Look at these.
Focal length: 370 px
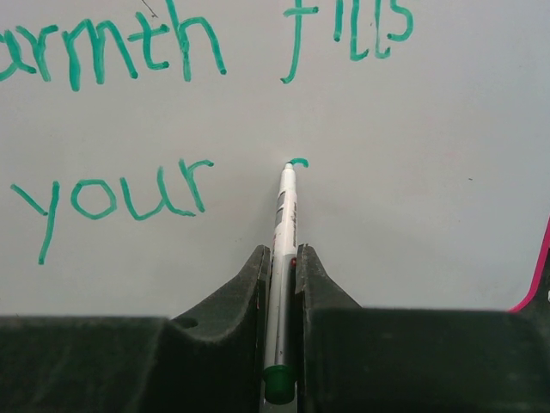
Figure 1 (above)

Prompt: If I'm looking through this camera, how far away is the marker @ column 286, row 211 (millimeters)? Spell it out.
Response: one hundred seventy millimetres

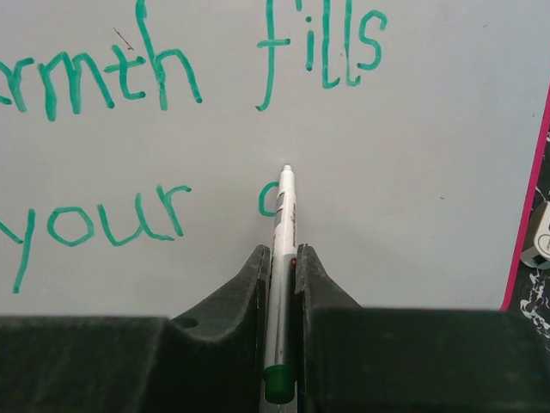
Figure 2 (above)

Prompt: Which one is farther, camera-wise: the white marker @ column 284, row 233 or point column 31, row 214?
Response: point column 31, row 214

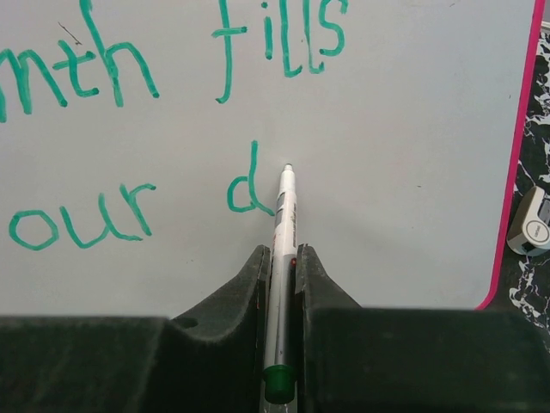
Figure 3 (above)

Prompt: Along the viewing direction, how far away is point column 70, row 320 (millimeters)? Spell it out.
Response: thirty-five millimetres

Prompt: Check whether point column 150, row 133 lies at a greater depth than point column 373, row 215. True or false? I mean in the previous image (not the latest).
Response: false

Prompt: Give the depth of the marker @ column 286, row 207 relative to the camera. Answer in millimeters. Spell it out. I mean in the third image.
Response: one hundred seventy-three millimetres

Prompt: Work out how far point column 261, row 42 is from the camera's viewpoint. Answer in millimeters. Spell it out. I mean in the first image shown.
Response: one hundred seventy-nine millimetres

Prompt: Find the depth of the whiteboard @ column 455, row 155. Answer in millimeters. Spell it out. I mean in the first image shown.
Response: two hundred ten millimetres

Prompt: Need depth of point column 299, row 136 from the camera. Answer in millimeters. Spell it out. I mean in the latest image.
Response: two hundred one millimetres

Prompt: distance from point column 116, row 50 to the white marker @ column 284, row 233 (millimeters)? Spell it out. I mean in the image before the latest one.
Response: one hundred fourteen millimetres

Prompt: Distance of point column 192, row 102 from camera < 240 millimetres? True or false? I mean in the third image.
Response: true

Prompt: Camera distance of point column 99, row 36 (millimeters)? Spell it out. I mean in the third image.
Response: one hundred seventy-two millimetres

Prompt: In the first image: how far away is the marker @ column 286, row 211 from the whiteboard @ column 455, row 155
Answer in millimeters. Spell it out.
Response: one hundred thirteen millimetres

